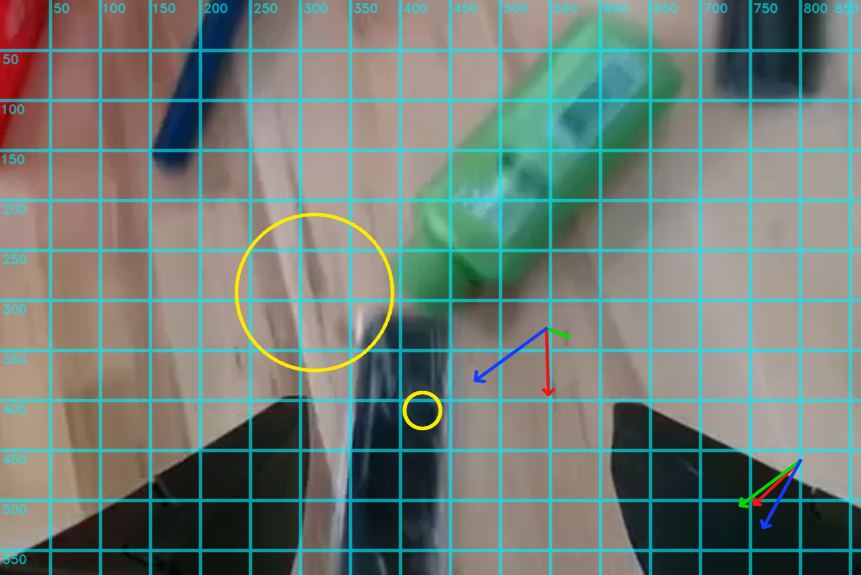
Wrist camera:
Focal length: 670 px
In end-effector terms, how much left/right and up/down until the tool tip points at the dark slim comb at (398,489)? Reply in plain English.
That's 0.4 inches left and 2.2 inches down.
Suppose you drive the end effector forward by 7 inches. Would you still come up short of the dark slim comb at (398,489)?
Nope
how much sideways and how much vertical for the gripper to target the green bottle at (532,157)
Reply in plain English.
You'd go 1.0 inches right and 1.5 inches up.
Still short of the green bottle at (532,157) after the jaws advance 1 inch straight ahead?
Yep
